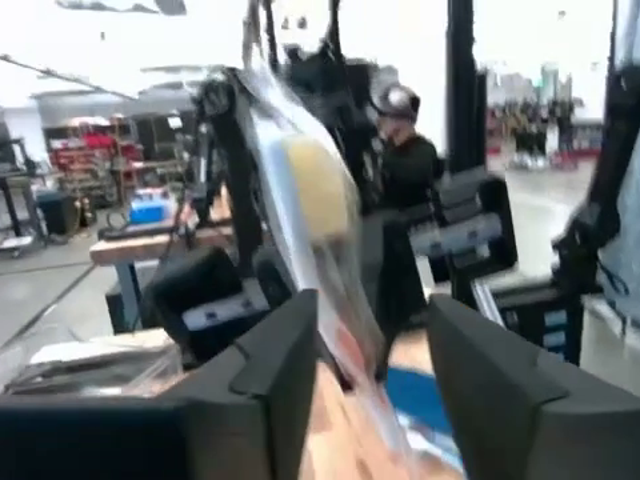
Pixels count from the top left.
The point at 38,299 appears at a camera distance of 138.9 inches.
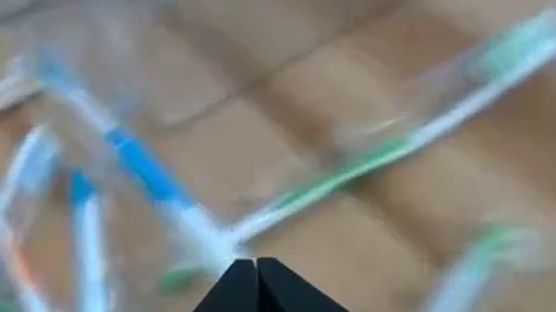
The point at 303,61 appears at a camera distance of 9.0 inches.
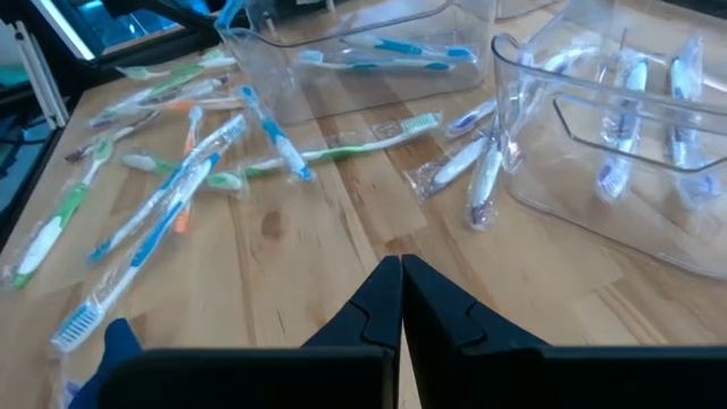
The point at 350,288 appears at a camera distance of 9.1 inches.
